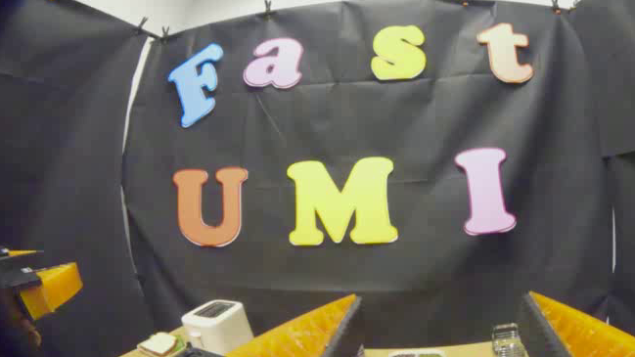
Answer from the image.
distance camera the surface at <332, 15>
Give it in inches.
Somewhere near 46.2 in.
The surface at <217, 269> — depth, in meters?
The surface at <217, 269> sits about 1.033 m away.
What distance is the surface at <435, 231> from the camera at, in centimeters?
Around 91.7 cm.
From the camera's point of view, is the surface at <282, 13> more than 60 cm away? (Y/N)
Y.
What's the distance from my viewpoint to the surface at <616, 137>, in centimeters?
It's roughly 63.2 cm from the lens.
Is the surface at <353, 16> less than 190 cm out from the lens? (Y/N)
Y.
